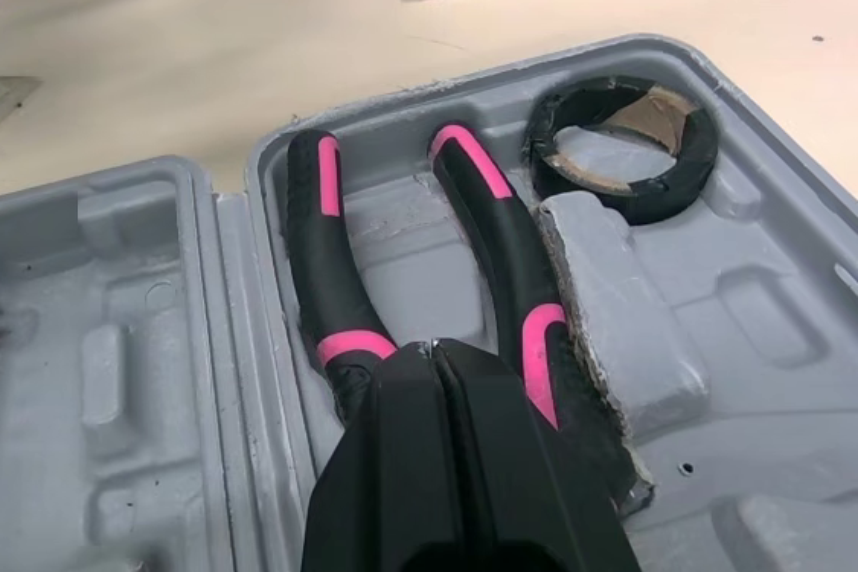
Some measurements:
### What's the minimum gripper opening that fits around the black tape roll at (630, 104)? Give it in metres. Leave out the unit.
0.042

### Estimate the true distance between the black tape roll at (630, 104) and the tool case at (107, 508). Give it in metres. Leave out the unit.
0.149

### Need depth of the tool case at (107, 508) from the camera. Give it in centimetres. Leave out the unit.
11.0

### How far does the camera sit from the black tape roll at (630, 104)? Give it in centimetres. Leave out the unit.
15.0

